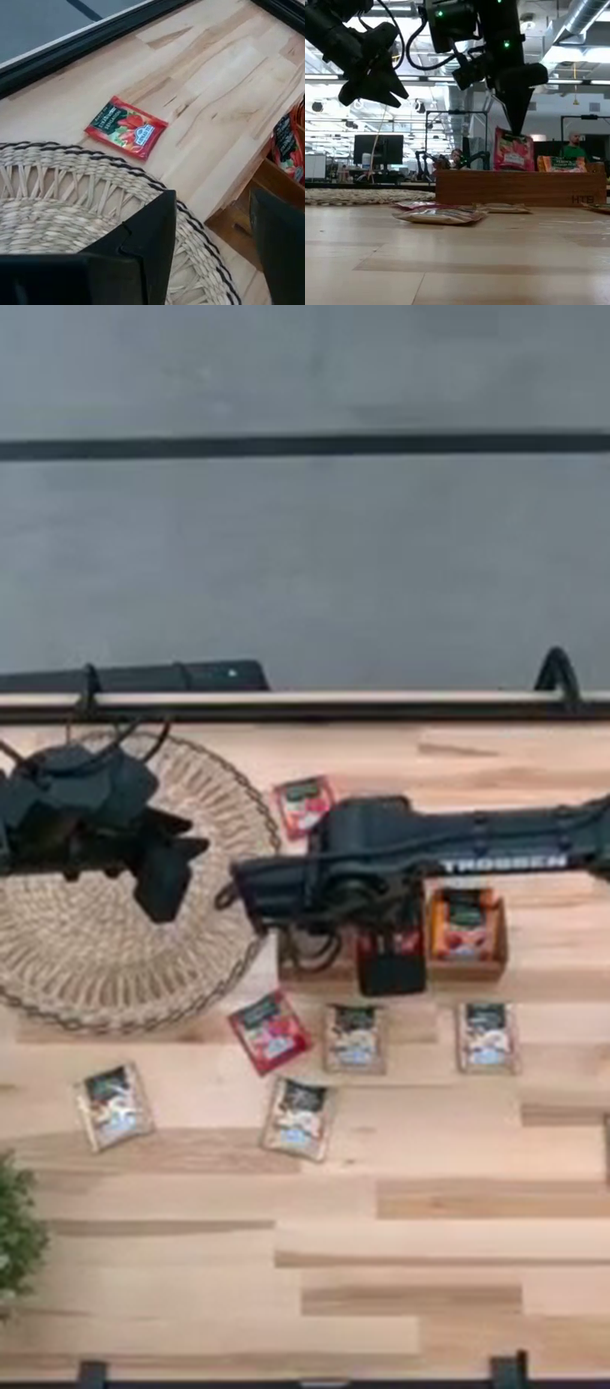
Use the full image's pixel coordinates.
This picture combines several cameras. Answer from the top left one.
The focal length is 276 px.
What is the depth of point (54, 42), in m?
0.34
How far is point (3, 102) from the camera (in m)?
0.29
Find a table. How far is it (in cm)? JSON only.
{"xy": [212, 76], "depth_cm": 41.2}
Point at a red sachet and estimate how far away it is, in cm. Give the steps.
Pixel: (125, 127)
Endpoints: (98, 114), (155, 143)
Span in pixels = sqrt((155 - 98)^2 + (143 - 114)^2) = 64 px
Physical span ≈ 7.4 cm
Depth = focal length * physical span / span in pixels = 276 * 7.4 / 64 = 31.9 cm
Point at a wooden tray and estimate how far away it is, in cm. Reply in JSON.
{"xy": [277, 183], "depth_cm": 30.3}
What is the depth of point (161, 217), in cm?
7.8
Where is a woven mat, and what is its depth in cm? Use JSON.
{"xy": [10, 211], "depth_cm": 23.6}
